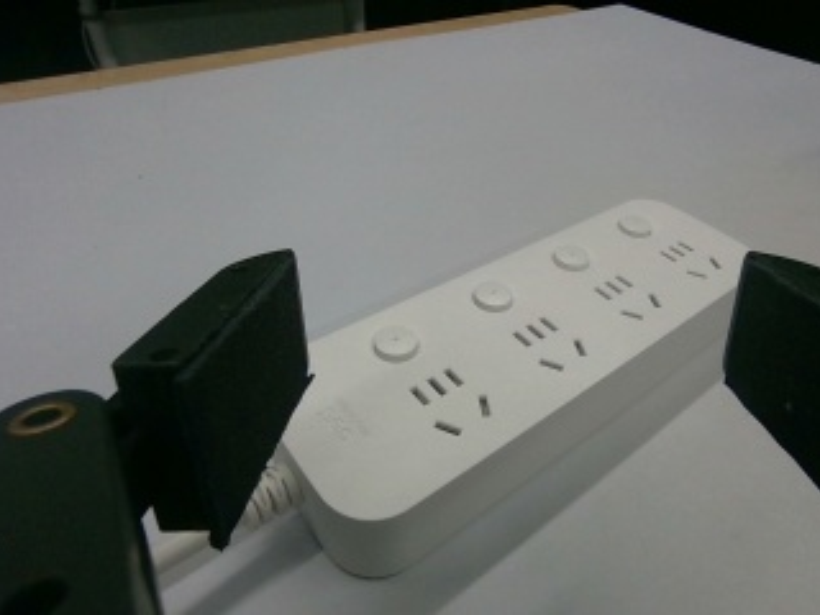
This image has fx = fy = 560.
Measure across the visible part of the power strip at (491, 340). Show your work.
True size ≈ 7.3 cm
Endpoints: (450, 282), (568, 446)
Size in pixels = √((568 − 450)² + (446 − 282)²) = 202 px
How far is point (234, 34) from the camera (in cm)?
171.6
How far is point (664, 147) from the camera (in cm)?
39.7
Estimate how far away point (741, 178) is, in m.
0.37
